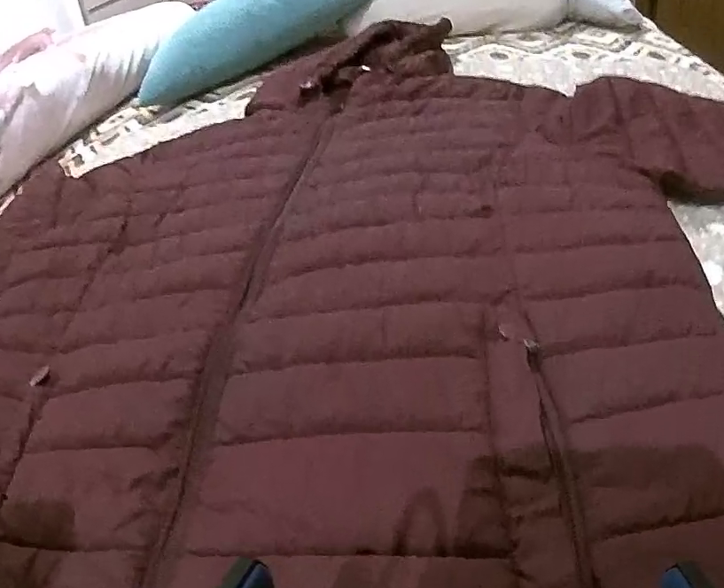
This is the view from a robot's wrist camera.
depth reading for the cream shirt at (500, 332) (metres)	Not visible.
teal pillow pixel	(264, 23)
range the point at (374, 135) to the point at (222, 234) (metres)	0.16
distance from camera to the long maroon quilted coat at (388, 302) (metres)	0.27
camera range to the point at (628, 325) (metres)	0.22
